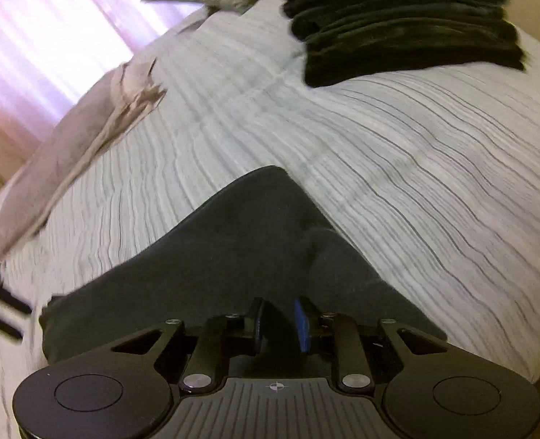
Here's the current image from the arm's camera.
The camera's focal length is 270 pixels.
Depth estimate for the bed at [439, 168], please. Answer in a sentence. Answer: I'd say 166mm.
How much farther from the camera is the beige cloth at [78, 142] than the surface at [430, 303]? Answer in a sentence. Answer: That's about 339mm.
How far apart, point to point, are the bed at [439, 168] and the surface at [490, 105]? Tell me briefly. Answer: About 110mm apart.
What's the depth of the surface at [168, 330] in this frame? Answer in a sentence. Answer: It's roughly 80mm from the lens.
